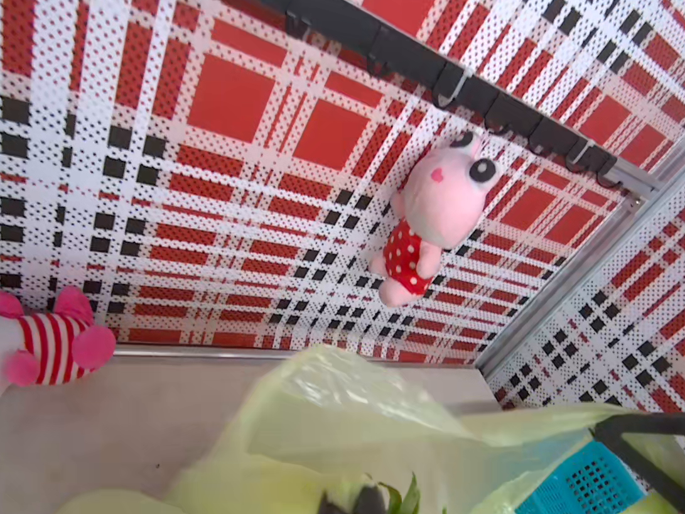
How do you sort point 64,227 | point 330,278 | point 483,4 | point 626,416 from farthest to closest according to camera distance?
1. point 330,278
2. point 64,227
3. point 483,4
4. point 626,416

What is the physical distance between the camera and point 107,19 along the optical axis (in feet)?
1.134

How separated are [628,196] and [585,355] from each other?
10.87 inches

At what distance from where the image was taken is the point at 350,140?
1.622 feet

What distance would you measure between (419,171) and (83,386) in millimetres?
458

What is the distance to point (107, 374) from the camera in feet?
1.709

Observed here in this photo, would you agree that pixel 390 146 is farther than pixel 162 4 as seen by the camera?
Yes

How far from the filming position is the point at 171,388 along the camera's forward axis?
21.54 inches

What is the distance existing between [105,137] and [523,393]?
84.5cm

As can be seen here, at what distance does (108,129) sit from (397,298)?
0.355m

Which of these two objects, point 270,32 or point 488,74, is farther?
point 488,74

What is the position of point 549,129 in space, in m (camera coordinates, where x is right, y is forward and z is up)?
(0.249, 0.513, 0.142)

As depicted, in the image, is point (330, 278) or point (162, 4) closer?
point (162, 4)

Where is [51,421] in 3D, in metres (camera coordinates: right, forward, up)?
(-0.314, 0.455, -0.167)

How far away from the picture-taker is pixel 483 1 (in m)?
0.428

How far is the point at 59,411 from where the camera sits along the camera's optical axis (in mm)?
466

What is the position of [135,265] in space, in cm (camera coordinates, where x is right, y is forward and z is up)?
(-25.4, 52.4, -1.1)

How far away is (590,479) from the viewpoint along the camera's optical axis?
718 mm

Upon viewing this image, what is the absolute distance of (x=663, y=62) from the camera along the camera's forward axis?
0.552 metres

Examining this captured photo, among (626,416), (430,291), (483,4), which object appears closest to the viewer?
(626,416)

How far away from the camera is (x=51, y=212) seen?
17.41 inches

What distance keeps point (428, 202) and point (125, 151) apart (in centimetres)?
31.5

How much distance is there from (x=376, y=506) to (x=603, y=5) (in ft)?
1.862
